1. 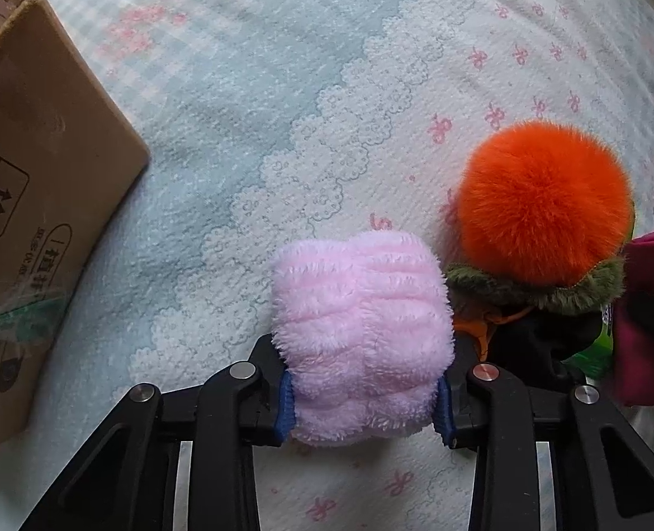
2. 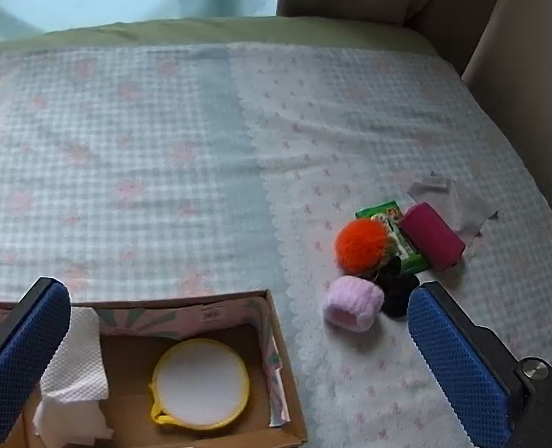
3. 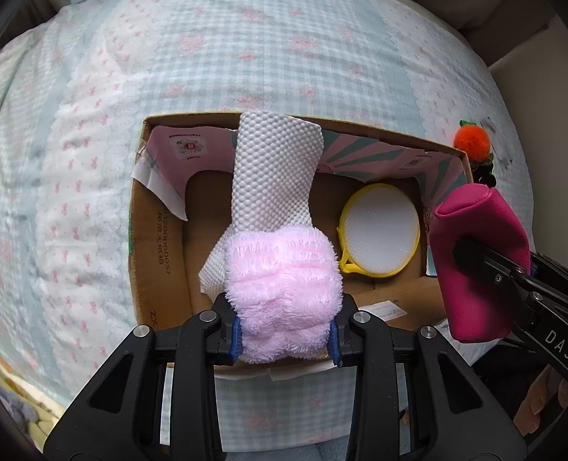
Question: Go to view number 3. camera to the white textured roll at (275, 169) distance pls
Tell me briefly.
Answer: Roughly 13.9 centimeters.

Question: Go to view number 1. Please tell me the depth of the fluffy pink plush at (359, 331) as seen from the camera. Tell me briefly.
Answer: Roughly 8.5 centimeters from the viewpoint.

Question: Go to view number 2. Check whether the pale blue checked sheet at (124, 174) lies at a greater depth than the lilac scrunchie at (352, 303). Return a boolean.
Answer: true

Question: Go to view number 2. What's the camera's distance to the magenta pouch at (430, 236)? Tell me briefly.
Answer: Its depth is about 55.4 centimeters.

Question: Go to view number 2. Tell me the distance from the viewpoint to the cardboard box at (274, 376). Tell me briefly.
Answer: Its depth is about 41.2 centimeters.

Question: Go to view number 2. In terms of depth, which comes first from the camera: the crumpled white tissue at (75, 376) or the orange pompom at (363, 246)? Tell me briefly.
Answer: That's the crumpled white tissue.

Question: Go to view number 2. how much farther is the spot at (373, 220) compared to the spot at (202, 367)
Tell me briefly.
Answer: It's 9.4 centimeters deeper.

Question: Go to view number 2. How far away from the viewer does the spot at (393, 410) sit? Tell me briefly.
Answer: The spot at (393, 410) sits about 46.2 centimeters away.

